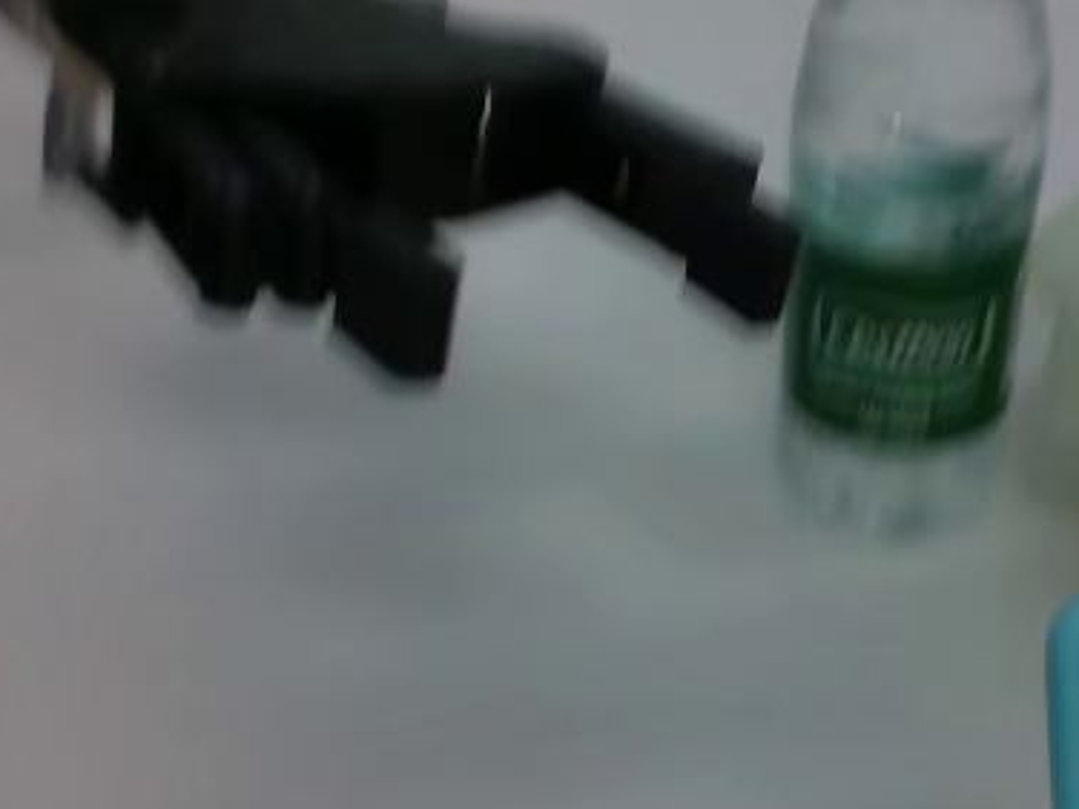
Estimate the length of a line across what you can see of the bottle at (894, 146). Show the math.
Physical size ≈ 5.7 cm
Endpoints: (792, 140), (1042, 157)
Apparent size = √((1042 − 792)² + (157 − 140)²) = 251 px
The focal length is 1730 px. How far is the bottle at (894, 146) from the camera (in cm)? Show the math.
Distance = focal length × physical size / apparent size = 1730 × 5.7 / 251 = 39.3 cm
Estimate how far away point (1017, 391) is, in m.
0.502
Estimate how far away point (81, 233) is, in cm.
56.7
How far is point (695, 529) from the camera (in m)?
0.449
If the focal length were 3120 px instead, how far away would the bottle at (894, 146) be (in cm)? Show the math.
Distance = focal length × physical size / apparent size = 3120 × 5.7 / 251 = 70.9 cm
